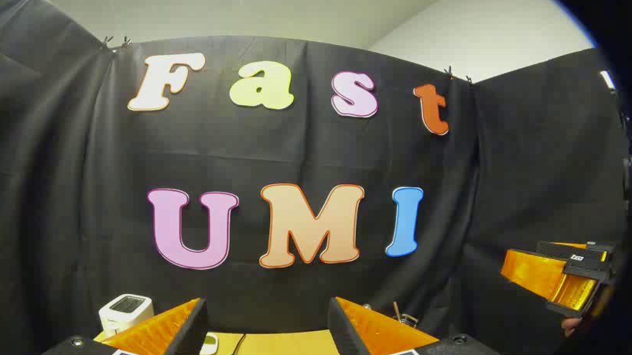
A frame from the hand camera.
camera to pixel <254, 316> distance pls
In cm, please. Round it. 71
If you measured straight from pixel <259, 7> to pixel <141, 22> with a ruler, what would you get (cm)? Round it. 82
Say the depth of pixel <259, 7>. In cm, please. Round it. 129
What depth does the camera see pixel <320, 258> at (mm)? 785
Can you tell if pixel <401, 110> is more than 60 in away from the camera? No
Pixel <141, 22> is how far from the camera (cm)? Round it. 104
